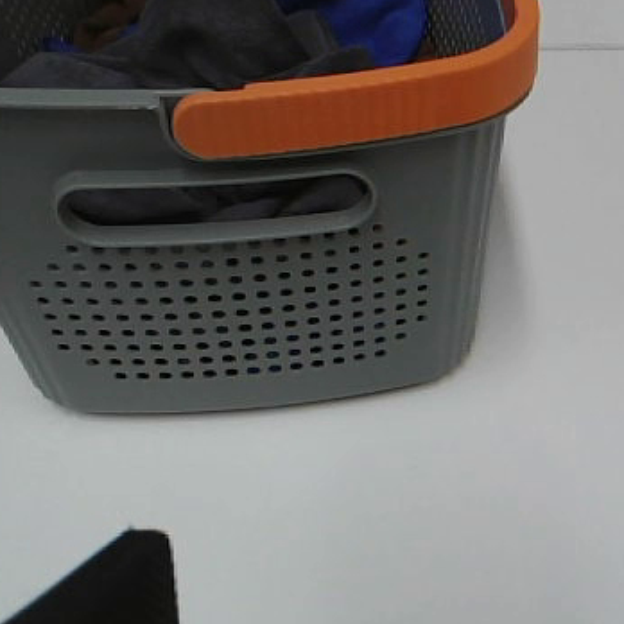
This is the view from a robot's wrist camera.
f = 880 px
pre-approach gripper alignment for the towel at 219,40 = Left: 10.4 cm; up: 6.2 cm.
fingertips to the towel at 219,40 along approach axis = 39.4 cm.
